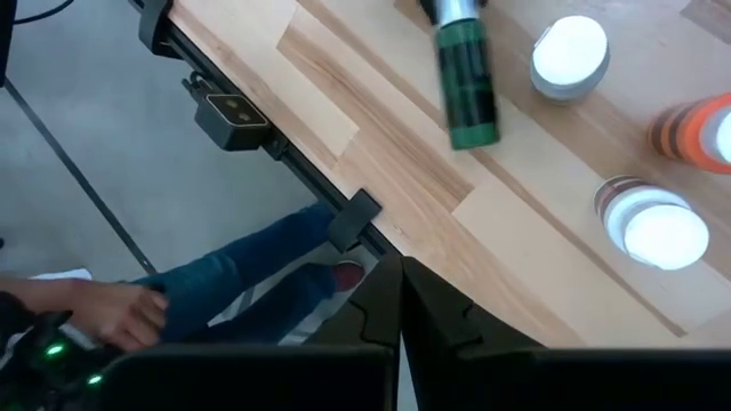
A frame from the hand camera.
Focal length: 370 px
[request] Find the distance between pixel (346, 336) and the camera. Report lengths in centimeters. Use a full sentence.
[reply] The estimated depth of pixel (346, 336) from the camera is 6.1 centimeters.
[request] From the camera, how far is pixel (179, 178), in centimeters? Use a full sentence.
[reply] Pixel (179, 178) has a depth from the camera of 164.9 centimeters.
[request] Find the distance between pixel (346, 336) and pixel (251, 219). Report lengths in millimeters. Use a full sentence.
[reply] Taking depth into account, pixel (346, 336) and pixel (251, 219) are 1508 millimeters apart.
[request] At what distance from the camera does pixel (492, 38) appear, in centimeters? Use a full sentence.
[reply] Measured from the camera, pixel (492, 38) is 25.1 centimeters away.
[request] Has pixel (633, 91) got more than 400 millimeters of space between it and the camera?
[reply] no
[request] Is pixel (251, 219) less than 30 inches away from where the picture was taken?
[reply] no
